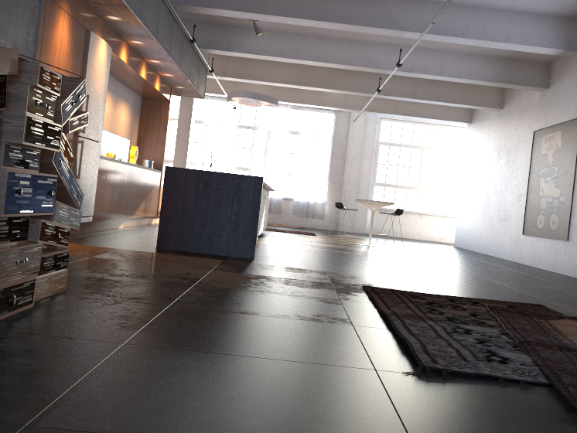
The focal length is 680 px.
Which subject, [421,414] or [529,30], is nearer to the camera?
[421,414]

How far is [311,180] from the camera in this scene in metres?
21.6

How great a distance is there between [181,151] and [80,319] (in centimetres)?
1569

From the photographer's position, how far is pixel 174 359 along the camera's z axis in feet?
9.28

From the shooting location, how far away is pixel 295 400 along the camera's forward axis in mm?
2409

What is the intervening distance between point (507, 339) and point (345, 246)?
8.93 metres

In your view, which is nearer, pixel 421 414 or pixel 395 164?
pixel 421 414

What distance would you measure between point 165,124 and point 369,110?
7235mm

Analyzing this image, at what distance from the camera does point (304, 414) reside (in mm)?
2262

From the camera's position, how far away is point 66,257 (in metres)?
4.28

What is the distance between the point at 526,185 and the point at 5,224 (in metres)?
12.1

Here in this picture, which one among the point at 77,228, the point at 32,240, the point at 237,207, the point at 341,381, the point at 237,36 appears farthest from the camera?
the point at 237,36

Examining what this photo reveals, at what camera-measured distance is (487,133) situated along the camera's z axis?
17.1 meters

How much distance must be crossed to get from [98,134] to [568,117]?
8.10 meters

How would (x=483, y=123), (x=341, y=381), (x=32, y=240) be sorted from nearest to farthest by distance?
(x=341, y=381), (x=32, y=240), (x=483, y=123)

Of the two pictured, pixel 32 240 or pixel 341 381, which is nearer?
pixel 341 381

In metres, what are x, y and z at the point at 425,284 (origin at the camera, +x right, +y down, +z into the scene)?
(1.45, 0.71, 7.19)

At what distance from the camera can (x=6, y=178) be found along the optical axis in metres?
3.29

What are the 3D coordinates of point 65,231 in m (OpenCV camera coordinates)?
(-1.36, 0.09, 4.21)

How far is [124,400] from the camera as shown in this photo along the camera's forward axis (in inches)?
87.2

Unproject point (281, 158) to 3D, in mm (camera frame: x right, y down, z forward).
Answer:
(-230, -1822, 21625)

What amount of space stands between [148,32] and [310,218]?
13.2 metres

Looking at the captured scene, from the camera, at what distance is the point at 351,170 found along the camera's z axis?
848 inches
